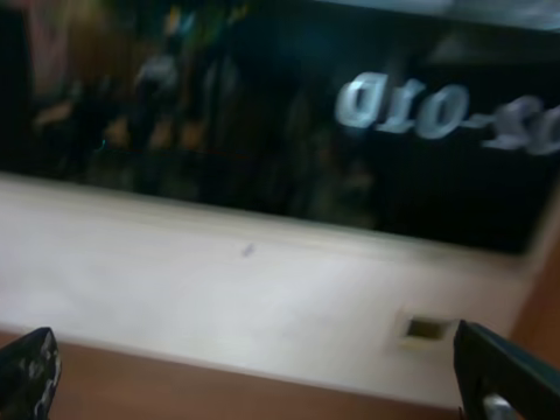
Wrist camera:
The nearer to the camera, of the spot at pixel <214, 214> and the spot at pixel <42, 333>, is the spot at pixel <42, 333>.
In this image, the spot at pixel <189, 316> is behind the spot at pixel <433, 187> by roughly 11.9cm.
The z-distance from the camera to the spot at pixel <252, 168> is 74.3cm.
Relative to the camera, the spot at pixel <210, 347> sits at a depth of 90.7cm.
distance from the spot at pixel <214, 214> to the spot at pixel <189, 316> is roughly 27.1cm
